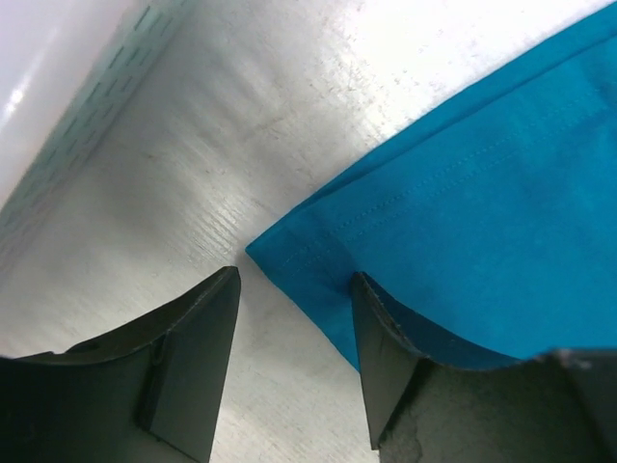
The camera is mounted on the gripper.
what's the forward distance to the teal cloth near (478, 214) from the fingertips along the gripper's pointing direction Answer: Around 0.6 inches.
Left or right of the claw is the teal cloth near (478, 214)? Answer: Right.
